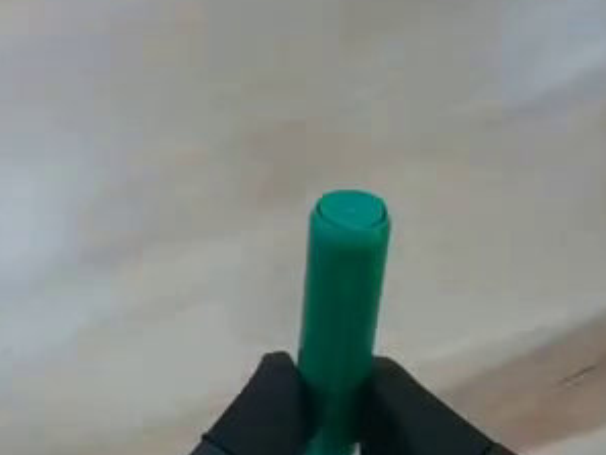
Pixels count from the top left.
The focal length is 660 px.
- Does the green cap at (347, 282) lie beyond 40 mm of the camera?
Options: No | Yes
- Yes
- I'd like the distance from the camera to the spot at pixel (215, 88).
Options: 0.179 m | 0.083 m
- 0.179 m
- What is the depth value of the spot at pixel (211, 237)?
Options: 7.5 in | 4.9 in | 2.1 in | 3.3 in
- 7.5 in
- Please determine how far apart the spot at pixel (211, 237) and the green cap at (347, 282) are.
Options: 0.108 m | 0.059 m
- 0.108 m
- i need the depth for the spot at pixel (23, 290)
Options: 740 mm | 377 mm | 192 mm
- 192 mm
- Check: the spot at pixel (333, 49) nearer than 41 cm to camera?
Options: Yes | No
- Yes
